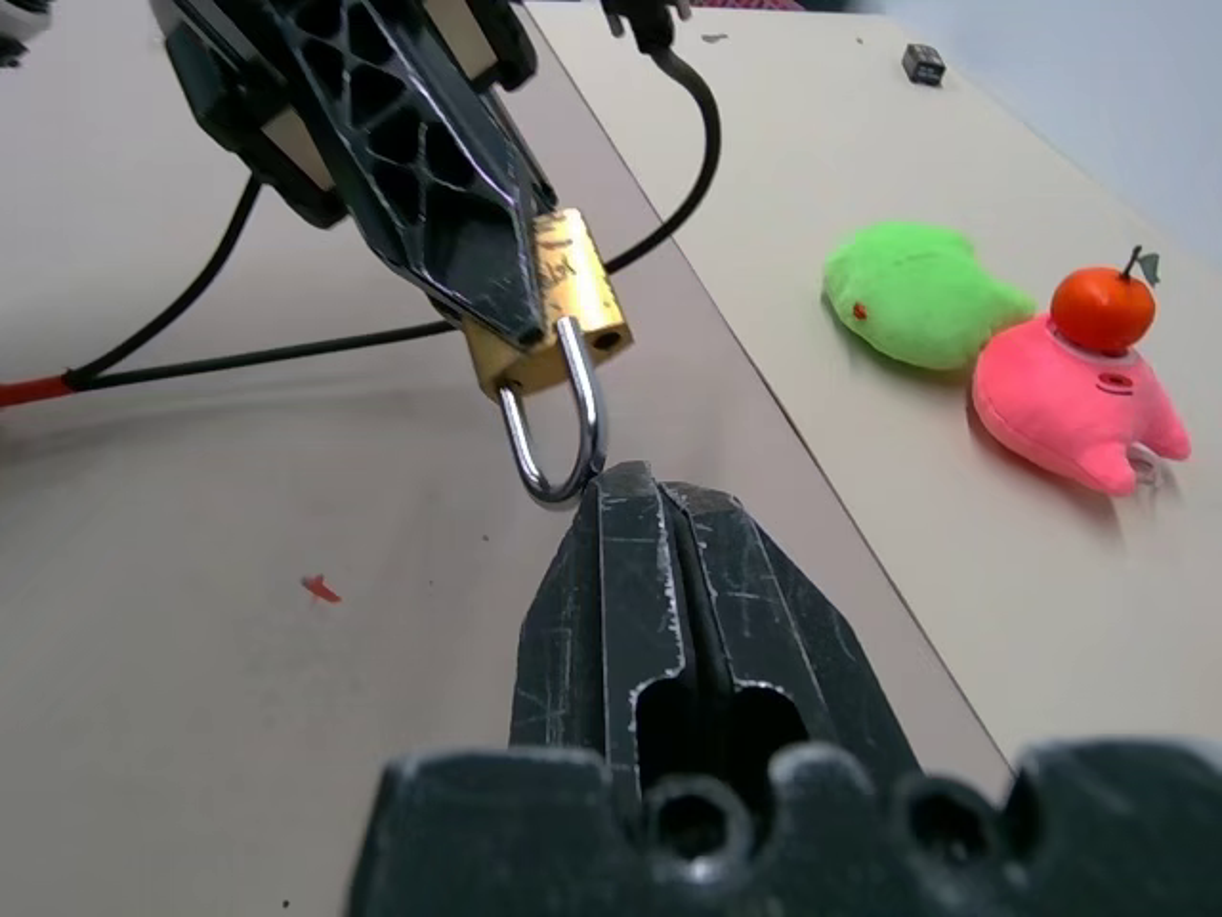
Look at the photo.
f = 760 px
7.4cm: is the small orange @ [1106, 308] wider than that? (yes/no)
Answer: no
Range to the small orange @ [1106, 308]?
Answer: 33.7cm
